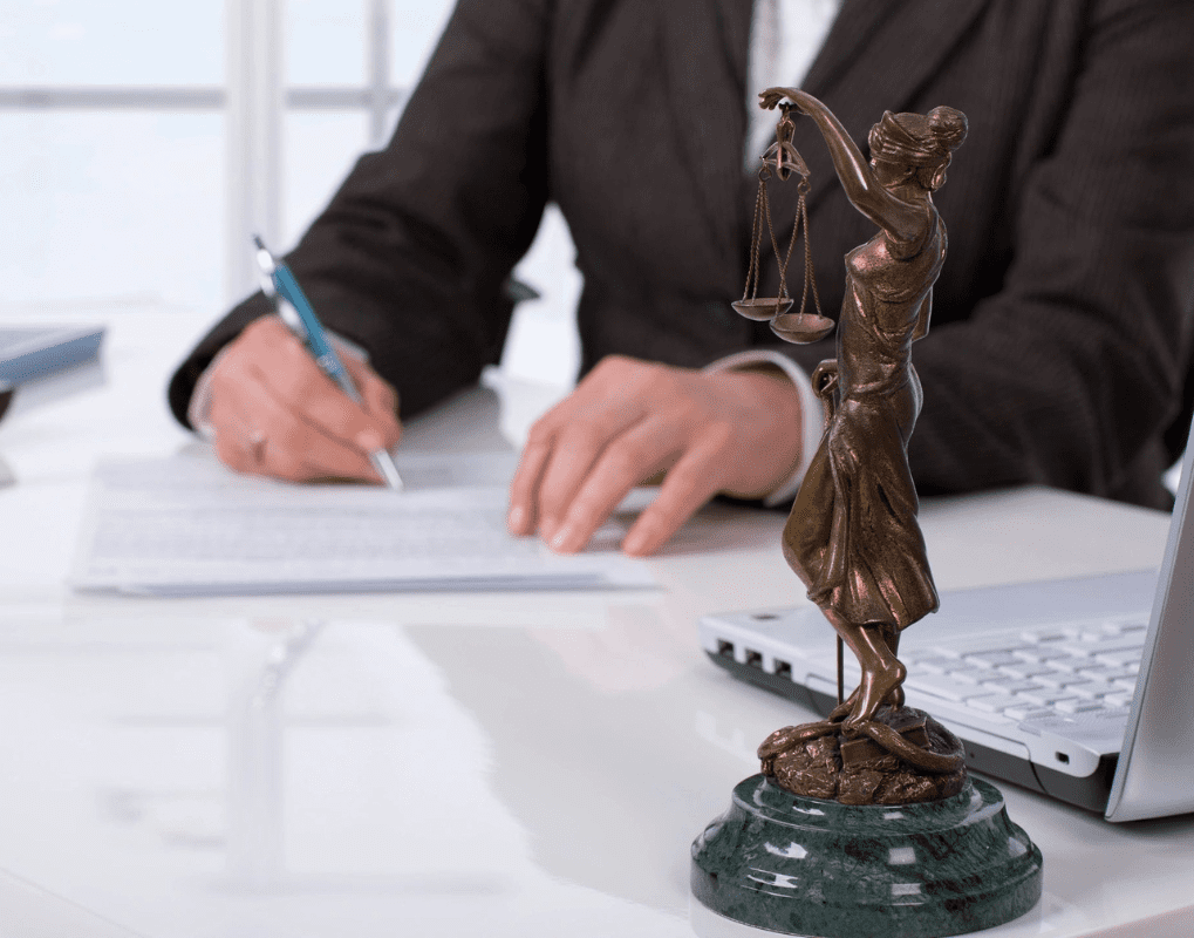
Range to the laptop keyboard in centimetres? A rough figure will do. -> About 74cm.
how far away is the blue pen from the camera in this shot
In centimetres, please. A rough figure will do. -> About 118cm.
If I drew a straight line from the blue pen at <313, 339> to the printed document at <320, 534>, how long would it be in centimetres? A rough figure will do. -> About 19cm.
